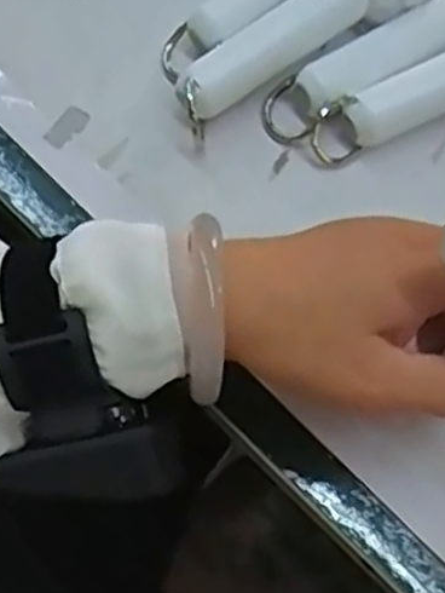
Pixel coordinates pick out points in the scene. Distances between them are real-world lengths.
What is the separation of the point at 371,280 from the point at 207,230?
62mm

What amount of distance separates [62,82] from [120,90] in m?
0.028

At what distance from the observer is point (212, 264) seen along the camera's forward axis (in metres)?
0.297

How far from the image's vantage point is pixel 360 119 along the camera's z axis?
39.5cm

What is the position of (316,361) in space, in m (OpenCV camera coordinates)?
(0.032, 0.022, 0.282)

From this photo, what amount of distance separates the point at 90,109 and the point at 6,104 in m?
0.040

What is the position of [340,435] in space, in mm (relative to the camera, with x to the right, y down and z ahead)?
(50, 60, 351)

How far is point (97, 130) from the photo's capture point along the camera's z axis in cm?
41.4

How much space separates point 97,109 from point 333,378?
205 mm

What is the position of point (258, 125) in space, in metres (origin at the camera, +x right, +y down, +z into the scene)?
(0.017, -0.079, 0.409)

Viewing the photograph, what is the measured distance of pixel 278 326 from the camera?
28.3 cm

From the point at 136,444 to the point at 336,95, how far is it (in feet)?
0.631

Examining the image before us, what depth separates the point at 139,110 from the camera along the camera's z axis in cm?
41.9

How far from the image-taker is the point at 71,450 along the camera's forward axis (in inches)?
12.41

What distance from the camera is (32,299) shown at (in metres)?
0.296

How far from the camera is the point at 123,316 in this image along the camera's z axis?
291mm

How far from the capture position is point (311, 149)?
0.406 m

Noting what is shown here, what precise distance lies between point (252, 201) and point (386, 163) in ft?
0.218
